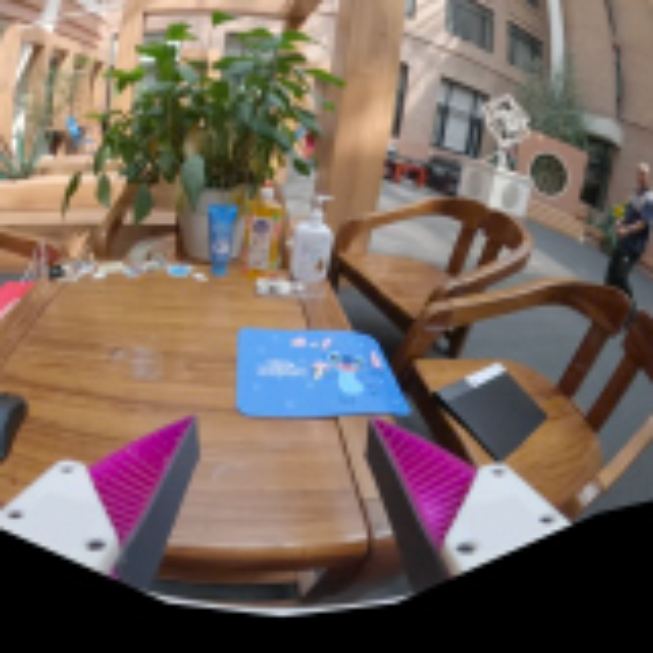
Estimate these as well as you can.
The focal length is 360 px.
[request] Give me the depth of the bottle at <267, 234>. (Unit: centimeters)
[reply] Maybe 73.9 cm.
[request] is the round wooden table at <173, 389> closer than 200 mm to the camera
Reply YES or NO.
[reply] NO.
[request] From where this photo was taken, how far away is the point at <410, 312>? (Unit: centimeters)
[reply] Close to 113.9 cm.
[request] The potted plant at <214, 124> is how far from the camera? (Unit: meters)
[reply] It's about 1.003 m away.
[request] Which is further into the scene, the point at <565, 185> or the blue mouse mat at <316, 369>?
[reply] The point at <565, 185> is more distant.
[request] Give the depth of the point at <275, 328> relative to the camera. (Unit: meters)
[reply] Close to 0.635 m.
